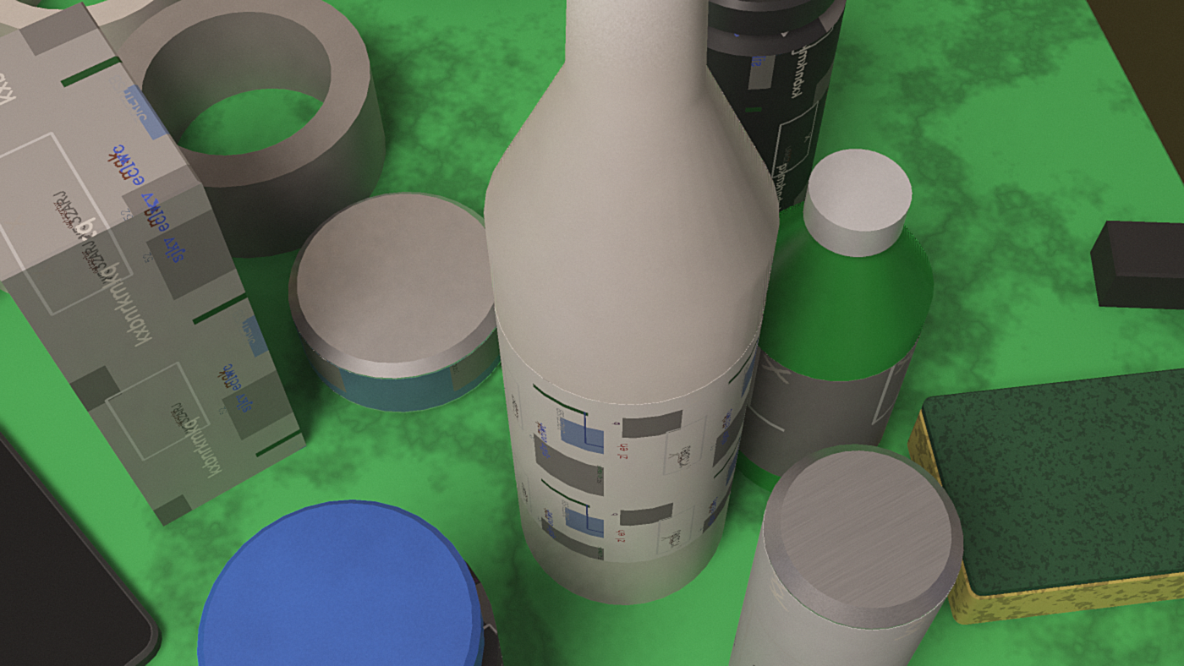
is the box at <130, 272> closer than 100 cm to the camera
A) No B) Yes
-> B
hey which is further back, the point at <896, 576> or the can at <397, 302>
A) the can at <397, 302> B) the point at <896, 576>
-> A
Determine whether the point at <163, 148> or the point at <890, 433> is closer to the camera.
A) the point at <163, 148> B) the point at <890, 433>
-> A
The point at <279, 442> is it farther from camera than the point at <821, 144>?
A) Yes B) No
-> B
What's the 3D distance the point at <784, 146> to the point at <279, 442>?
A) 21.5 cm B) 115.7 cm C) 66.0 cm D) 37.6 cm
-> A
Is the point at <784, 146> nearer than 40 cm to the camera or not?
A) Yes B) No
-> B
